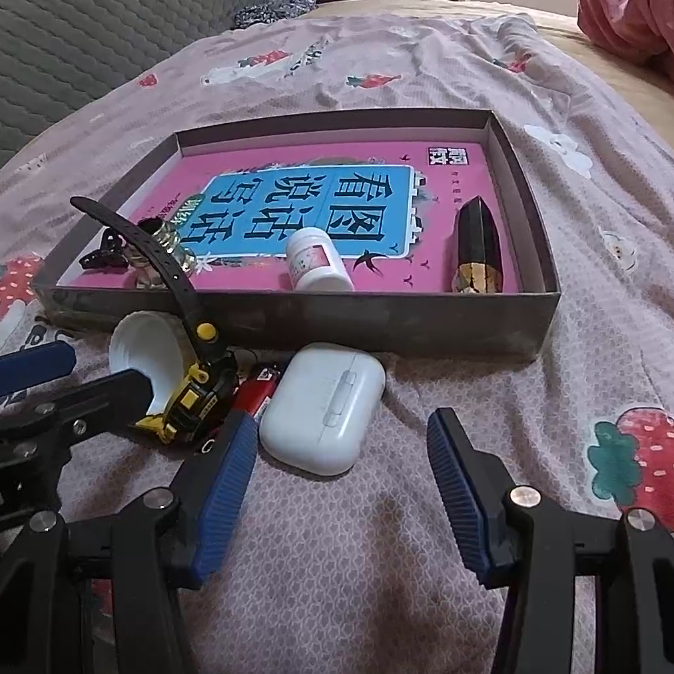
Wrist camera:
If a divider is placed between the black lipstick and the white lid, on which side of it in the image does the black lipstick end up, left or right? right
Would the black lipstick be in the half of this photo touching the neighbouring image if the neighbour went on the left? no
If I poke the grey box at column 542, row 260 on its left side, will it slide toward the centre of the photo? no
